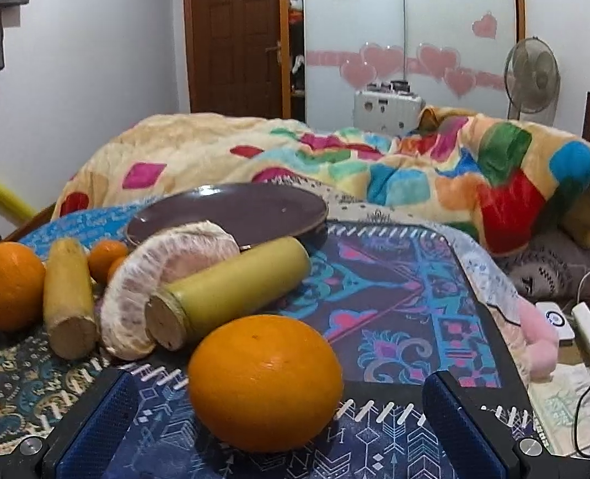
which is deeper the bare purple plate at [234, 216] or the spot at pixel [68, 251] I think the bare purple plate at [234, 216].
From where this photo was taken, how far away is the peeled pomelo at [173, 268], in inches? I'd estimate 8.1 inches.
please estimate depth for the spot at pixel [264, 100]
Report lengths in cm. Depth: 261.0 centimetres.
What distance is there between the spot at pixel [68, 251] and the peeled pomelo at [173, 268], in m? Roughly 0.091 metres in a straight line.
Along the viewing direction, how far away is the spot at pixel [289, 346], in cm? 12.5 centimetres.
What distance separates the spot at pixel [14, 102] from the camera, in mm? That's 1017 millimetres.
